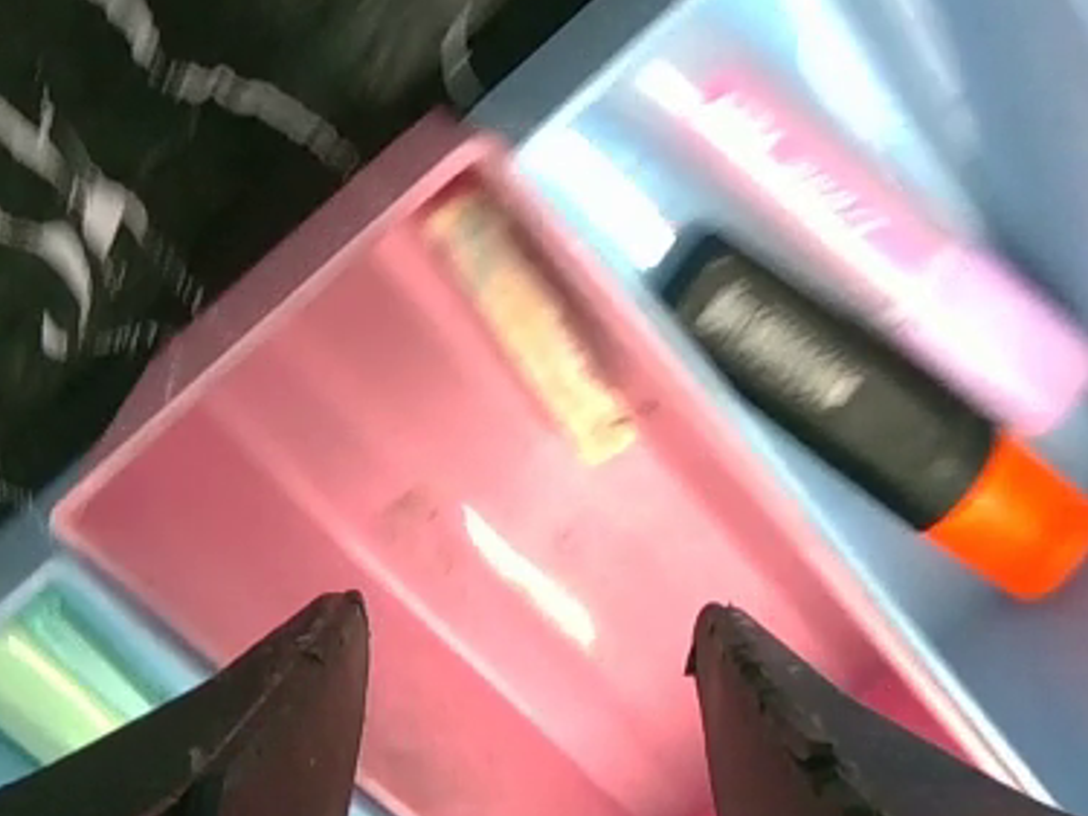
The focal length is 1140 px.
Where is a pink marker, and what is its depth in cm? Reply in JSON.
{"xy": [953, 306], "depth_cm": 21.0}
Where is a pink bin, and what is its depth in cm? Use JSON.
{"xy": [340, 431], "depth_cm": 21.7}
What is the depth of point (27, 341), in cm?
20.4
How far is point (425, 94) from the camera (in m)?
0.20
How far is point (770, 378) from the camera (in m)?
0.21
